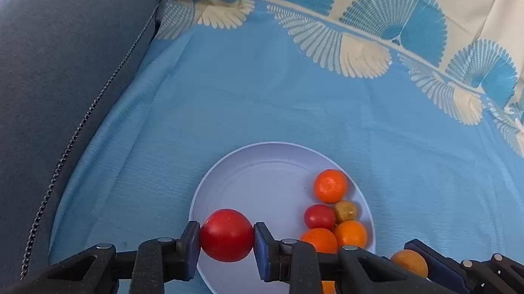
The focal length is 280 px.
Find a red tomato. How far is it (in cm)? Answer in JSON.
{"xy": [226, 234], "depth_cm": 12.9}
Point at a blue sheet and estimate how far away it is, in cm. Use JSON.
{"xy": [440, 180], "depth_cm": 34.3}
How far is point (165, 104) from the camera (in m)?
0.345
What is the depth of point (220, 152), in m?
0.320
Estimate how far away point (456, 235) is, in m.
0.295
